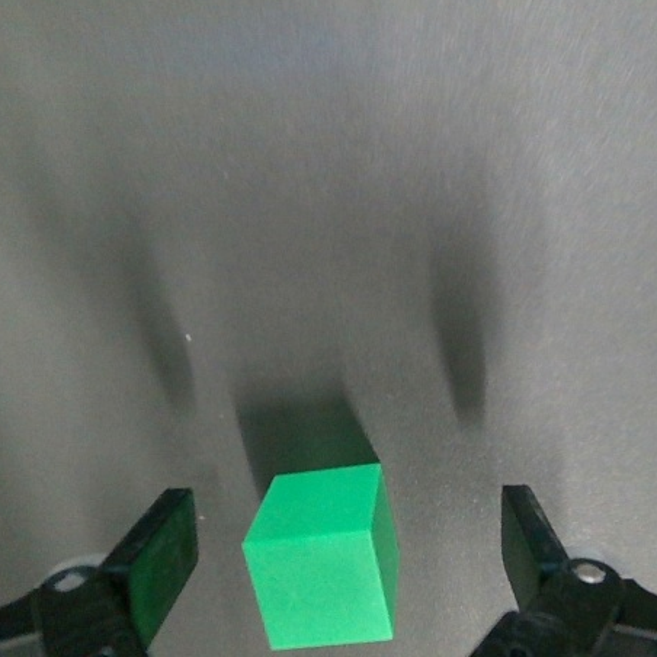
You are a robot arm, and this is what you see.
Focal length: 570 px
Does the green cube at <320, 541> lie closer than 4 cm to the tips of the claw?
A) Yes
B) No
A
